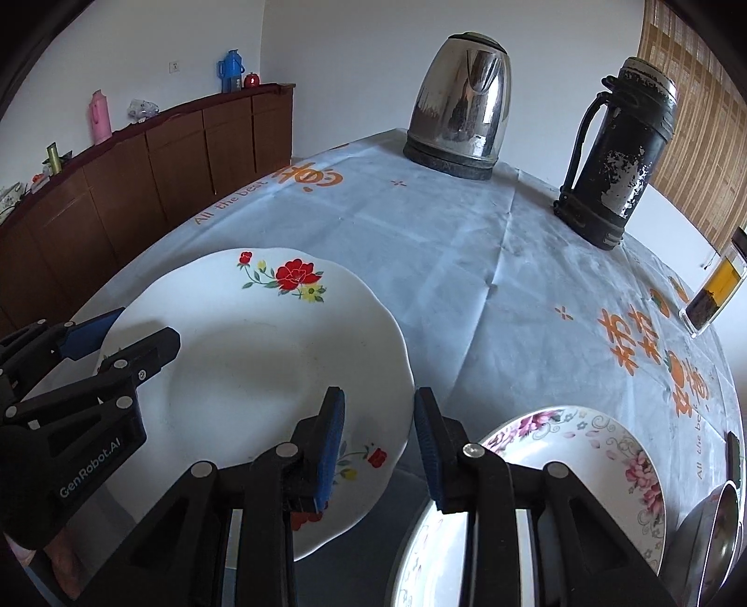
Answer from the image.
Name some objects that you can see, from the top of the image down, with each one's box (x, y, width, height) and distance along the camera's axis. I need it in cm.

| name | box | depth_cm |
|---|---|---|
| stainless steel kettle | [403, 32, 108, 148] | 33.7 |
| wooden cabinet | [252, 90, 40, 86] | 161.8 |
| wooden cabinet | [203, 98, 56, 100] | 141.4 |
| wooden cabinet | [147, 112, 70, 116] | 117.4 |

